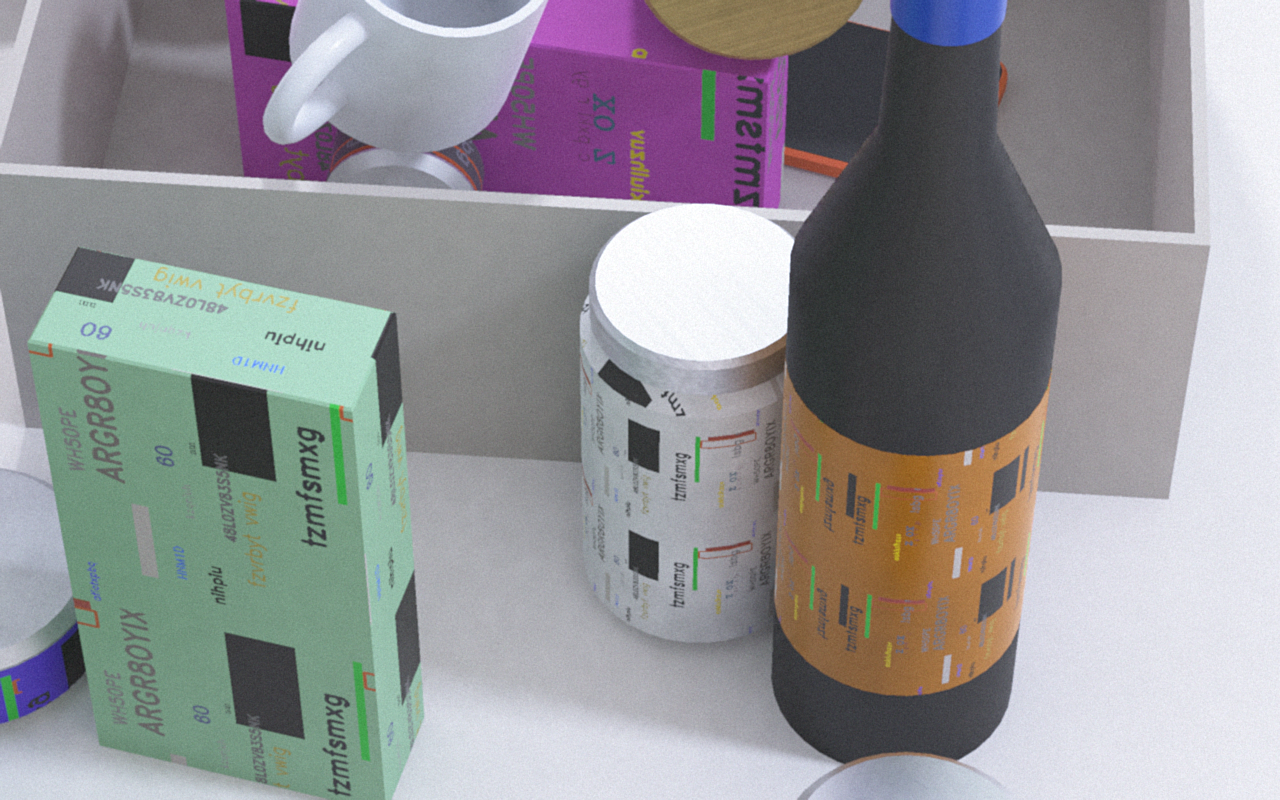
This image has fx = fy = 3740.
Question: Taking depth into account, what's the distance between the mug at pixel x=400, y=69 and the jar at pixel x=685, y=420, in inches?
Answer: 6.1

Question: Please report the distance between the lens and the jar at pixel x=685, y=420. (in inches)
Answer: 43.4

Question: How much distance separates the camera from the box at pixel x=235, y=522, in inches?
Answer: 41.6

Question: Please report the distance between the lens and the mug at pixel x=400, y=69. (in inches)
Answer: 46.0

Question: Estimate the distance that separates the box at pixel x=235, y=522 and the spot at pixel x=875, y=742. (in inches)
Answer: 8.6

Question: What distance is the spot at pixel x=1075, y=737 from the camera at, in inches?
Answer: 45.8

Question: Would you say the spot at pixel x=1136, y=402 lies more than 30 inches from where the camera is?
Answer: yes

Question: i need the depth for the spot at pixel x=445, y=497
(in inches)
Answer: 48.4

